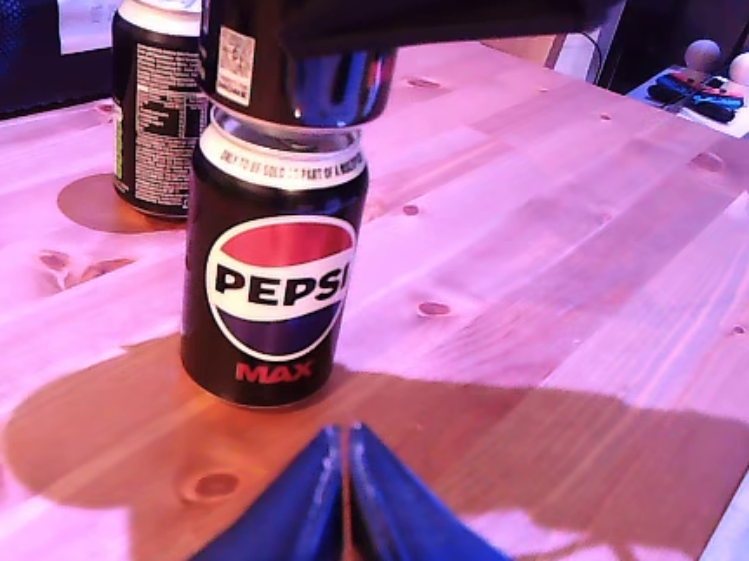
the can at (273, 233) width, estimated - 59 mm
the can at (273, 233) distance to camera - 262 mm
